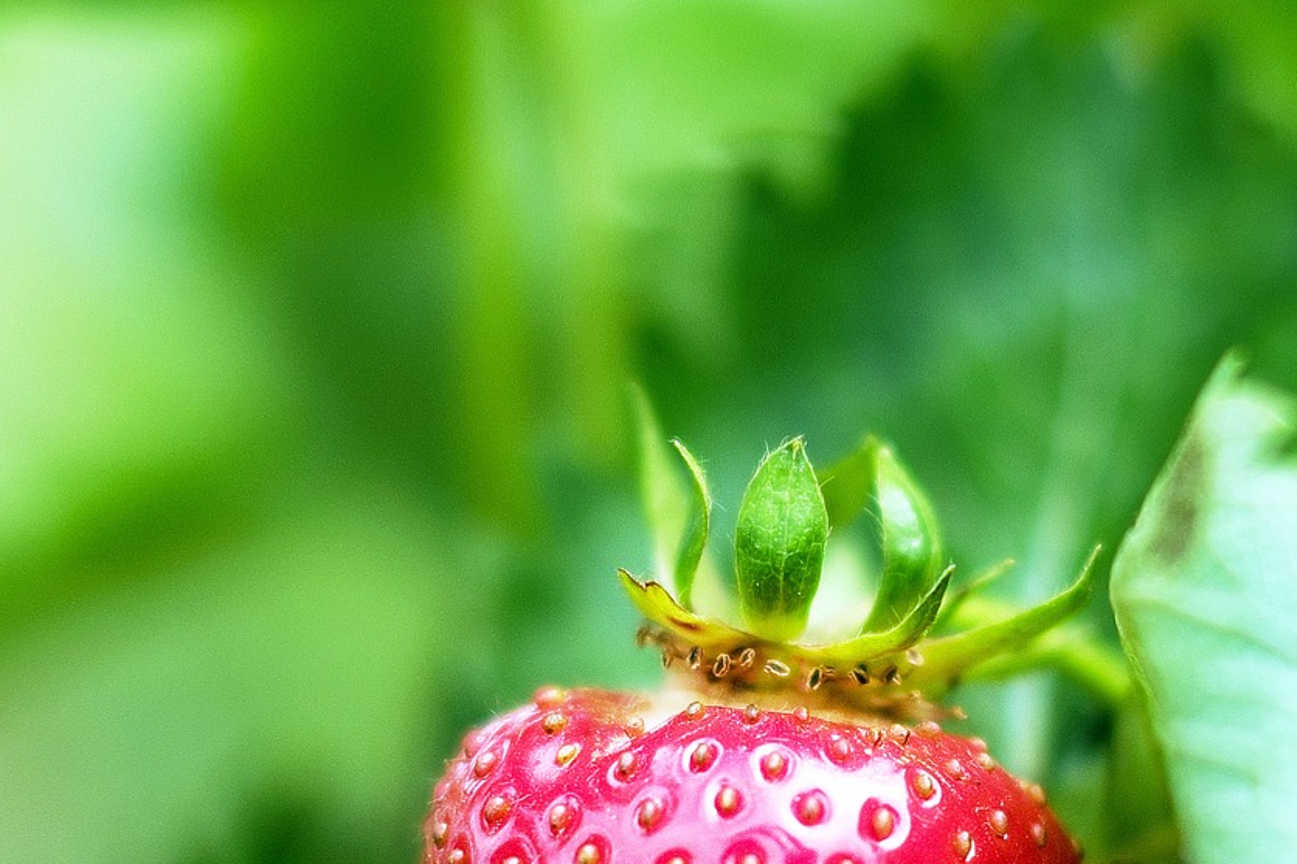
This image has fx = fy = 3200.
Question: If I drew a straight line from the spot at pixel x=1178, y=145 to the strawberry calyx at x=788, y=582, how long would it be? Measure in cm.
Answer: 5.5cm

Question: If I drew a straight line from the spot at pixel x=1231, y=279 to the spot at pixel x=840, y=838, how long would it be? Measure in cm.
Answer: 6.1cm

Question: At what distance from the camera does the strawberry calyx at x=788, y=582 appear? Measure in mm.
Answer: 153mm

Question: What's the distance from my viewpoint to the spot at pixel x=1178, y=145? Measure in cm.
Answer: 19.2cm

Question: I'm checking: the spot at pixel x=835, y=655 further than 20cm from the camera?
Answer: no

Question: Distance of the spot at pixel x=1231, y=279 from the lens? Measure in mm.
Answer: 190mm

